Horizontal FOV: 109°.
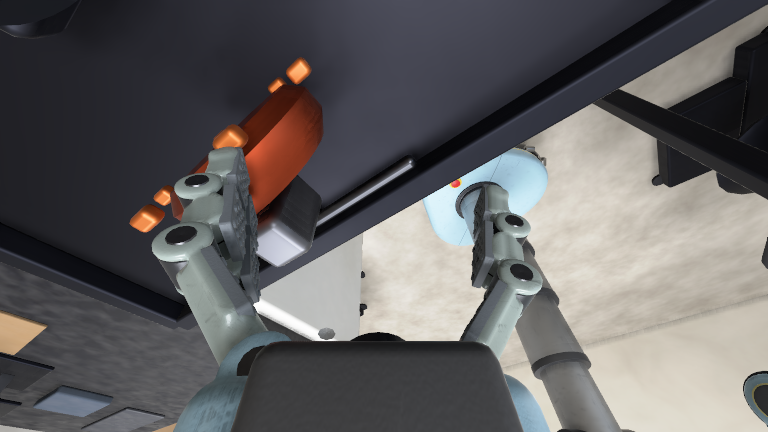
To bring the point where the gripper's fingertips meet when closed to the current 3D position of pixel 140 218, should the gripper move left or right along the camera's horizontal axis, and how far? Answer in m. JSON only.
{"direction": "left", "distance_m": 0.116}

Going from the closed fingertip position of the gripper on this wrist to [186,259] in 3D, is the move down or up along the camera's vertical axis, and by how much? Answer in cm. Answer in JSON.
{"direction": "down", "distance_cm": 2.4}

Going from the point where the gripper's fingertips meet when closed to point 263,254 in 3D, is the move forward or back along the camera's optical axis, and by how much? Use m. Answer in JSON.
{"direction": "forward", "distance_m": 0.034}

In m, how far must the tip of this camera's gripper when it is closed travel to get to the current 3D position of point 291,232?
0.060

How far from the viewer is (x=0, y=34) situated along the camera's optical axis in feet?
0.702

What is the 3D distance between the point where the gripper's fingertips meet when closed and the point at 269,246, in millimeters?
77

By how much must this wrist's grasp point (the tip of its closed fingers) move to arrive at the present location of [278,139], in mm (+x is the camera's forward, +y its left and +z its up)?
(6, 49, 29)

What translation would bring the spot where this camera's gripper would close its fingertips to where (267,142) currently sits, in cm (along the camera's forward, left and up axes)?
(0.2, 5.3, 2.7)

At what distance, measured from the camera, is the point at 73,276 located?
0.360 metres

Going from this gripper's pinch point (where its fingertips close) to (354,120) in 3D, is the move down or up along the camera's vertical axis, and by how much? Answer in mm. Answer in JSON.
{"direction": "up", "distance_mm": 80}

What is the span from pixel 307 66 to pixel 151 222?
12.0 centimetres

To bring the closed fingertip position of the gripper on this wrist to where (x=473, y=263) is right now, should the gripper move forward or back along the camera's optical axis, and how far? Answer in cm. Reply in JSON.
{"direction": "back", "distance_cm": 2.6}

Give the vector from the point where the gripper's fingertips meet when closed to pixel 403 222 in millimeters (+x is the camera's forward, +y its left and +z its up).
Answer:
(1371, -116, -48)

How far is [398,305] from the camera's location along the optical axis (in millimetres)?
2044

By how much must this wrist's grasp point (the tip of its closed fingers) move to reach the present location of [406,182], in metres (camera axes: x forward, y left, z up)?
(0.134, -0.031, 0.022)

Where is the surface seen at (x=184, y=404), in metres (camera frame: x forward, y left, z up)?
(1.076, 0.777, -0.734)

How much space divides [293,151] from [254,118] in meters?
0.026

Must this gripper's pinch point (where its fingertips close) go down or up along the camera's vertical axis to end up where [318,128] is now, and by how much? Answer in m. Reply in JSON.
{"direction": "up", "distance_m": 0.044}

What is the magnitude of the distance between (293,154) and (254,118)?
0.027 metres

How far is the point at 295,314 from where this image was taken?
791mm
